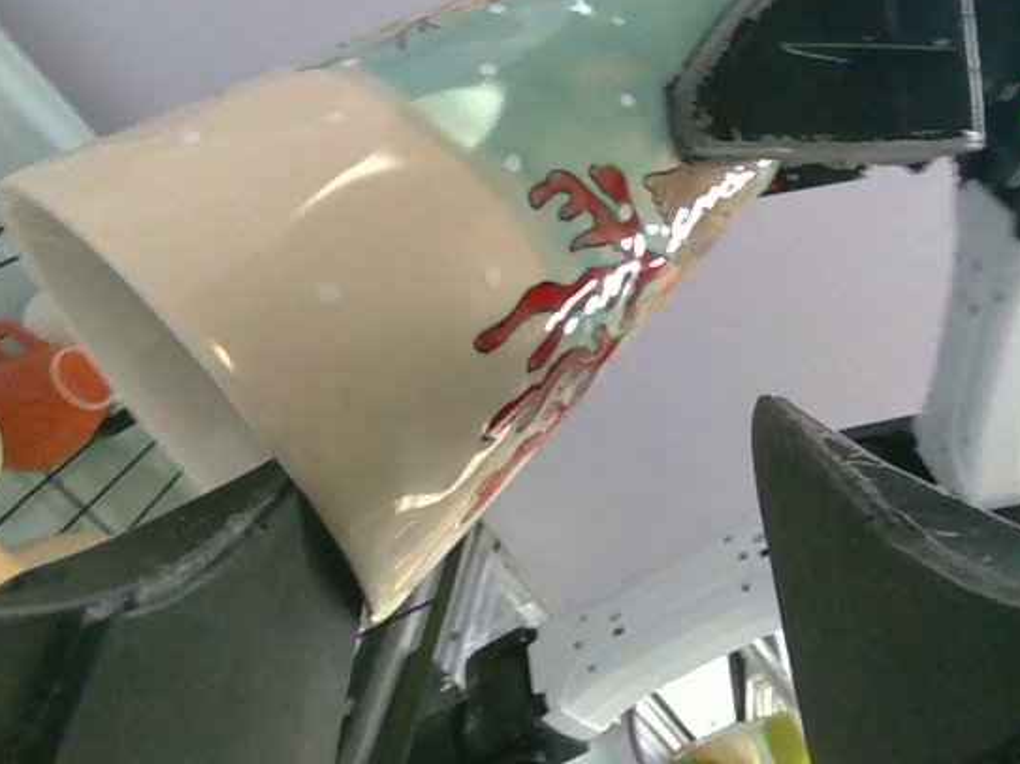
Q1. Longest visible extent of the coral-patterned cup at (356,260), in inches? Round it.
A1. About 6 in.

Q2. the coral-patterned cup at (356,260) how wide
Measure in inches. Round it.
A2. Close to 3 in.

